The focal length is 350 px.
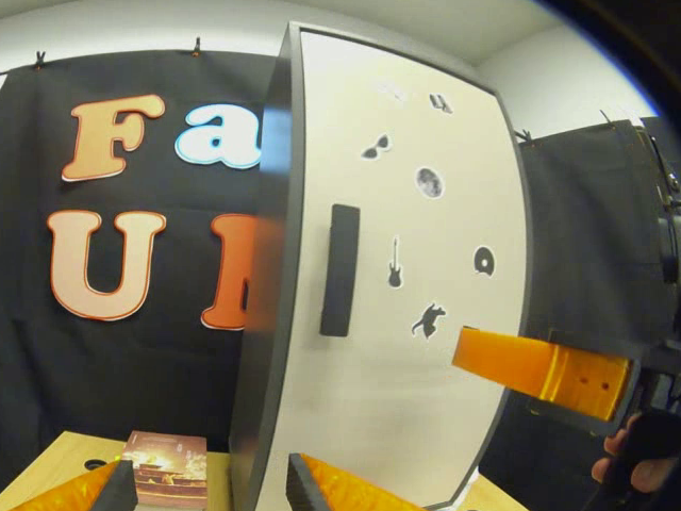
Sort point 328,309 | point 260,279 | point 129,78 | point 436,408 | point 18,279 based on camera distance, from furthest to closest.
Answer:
point 129,78, point 18,279, point 260,279, point 436,408, point 328,309

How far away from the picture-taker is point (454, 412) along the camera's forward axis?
440mm

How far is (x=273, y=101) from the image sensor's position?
0.560m

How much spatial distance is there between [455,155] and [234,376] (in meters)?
0.739

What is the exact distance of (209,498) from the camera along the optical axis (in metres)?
0.496

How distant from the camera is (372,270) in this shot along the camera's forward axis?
1.283ft

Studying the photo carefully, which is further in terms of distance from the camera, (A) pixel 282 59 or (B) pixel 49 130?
(B) pixel 49 130

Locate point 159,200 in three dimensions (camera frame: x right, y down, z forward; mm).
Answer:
(-452, -177, 782)

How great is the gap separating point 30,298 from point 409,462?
0.984m

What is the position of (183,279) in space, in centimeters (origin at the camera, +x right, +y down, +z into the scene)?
(-38.3, 6.2, 76.9)

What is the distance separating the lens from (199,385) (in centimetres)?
74.3

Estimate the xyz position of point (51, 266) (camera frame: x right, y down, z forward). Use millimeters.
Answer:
(-733, 3, 648)

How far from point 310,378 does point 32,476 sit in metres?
0.676

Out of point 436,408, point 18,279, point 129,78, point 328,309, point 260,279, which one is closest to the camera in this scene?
point 328,309

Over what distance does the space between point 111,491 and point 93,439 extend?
88.9cm

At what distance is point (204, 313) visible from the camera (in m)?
0.769

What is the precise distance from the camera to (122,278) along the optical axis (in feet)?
2.356

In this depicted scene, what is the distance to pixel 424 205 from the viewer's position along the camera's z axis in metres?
0.429

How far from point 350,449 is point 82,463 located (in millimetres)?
653

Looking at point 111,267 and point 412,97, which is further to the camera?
point 111,267

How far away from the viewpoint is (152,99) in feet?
2.724

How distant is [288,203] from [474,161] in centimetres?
31.0

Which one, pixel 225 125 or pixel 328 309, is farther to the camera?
pixel 225 125
